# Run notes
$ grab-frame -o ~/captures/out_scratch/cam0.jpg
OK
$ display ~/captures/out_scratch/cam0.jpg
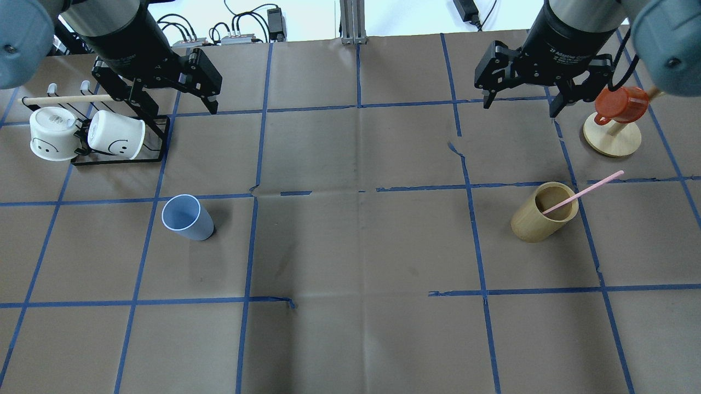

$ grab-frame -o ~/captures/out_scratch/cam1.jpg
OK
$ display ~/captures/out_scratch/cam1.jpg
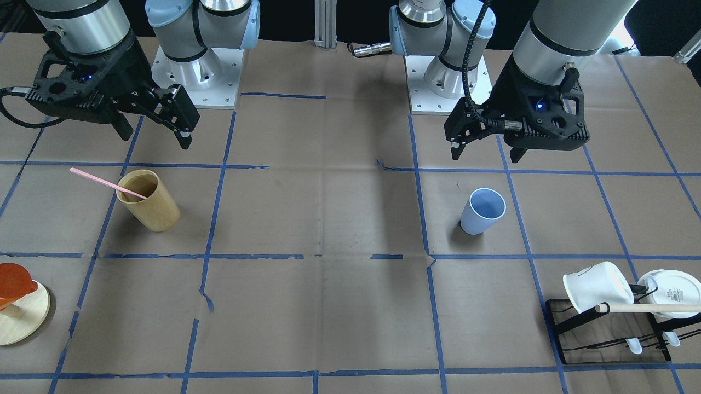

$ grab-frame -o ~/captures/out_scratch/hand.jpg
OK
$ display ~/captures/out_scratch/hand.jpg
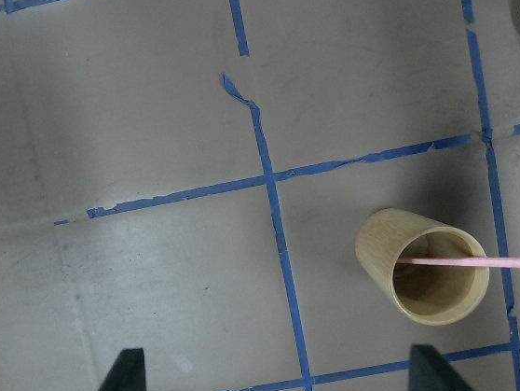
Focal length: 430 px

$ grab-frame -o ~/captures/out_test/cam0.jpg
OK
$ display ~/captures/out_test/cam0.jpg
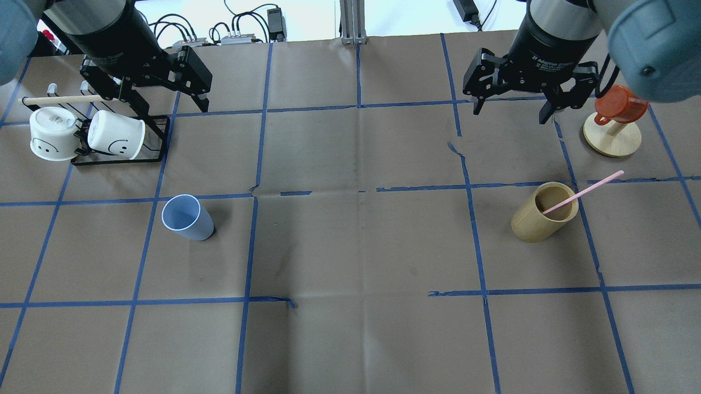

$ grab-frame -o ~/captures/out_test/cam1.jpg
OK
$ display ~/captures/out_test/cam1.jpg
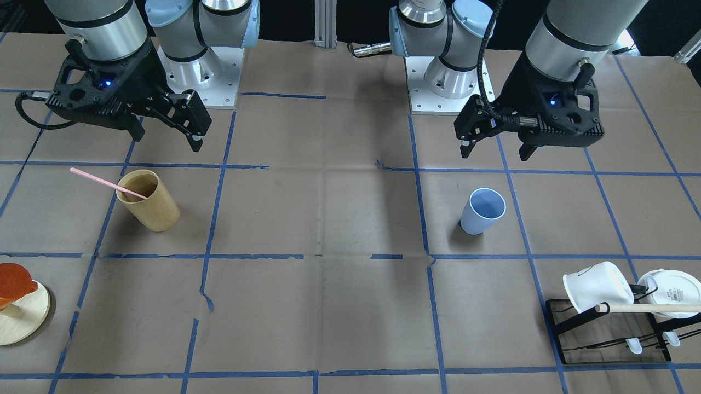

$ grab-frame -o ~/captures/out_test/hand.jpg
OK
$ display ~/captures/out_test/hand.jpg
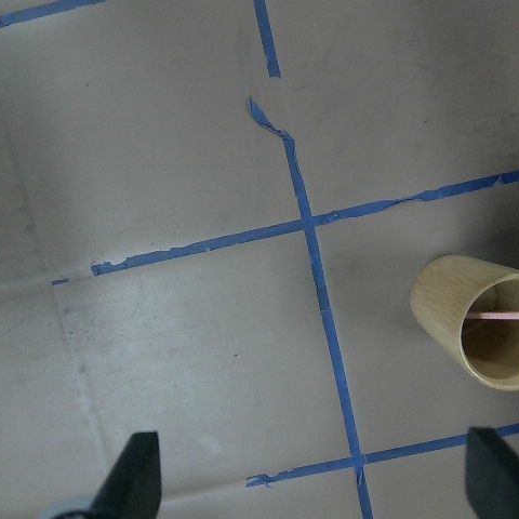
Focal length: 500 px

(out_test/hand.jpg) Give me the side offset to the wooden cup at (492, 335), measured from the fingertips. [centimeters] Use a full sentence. The lateral shift required before the jaws line up with the wooden cup at (492, 335) is 17.8 centimeters right.
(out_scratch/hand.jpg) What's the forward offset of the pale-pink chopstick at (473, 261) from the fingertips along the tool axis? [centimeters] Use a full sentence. The fingertips would come level with the pale-pink chopstick at (473, 261) after a forward move of 19.0 centimeters.
